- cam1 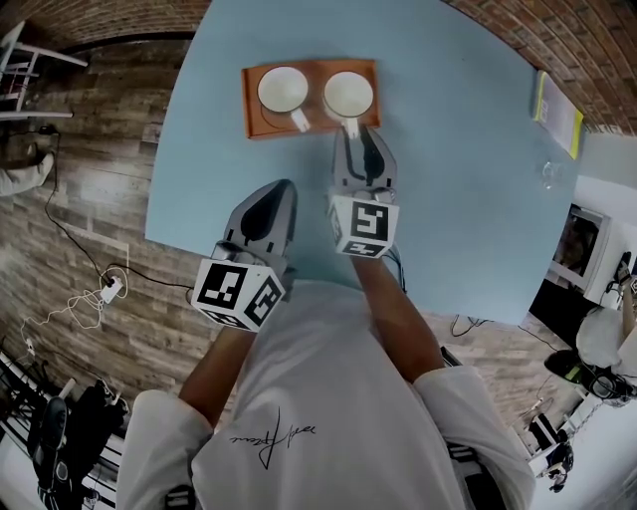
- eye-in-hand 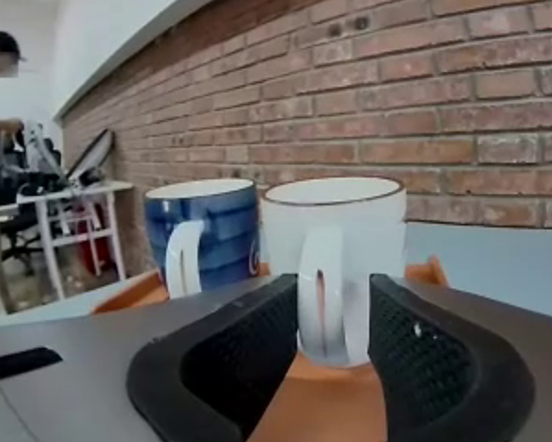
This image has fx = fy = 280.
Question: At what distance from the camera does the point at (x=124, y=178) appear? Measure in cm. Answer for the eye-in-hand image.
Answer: About 160.8 centimeters

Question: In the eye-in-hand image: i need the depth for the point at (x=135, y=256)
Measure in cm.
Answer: About 173.0 centimeters

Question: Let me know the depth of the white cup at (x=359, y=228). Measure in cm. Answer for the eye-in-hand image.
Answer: About 11.9 centimeters

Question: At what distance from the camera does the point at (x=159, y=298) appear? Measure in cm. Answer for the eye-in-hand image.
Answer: About 23.2 centimeters

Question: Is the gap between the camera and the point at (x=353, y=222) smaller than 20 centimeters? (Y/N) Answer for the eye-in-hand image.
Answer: Y

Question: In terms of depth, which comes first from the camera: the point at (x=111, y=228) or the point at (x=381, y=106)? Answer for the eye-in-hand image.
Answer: The point at (x=381, y=106)

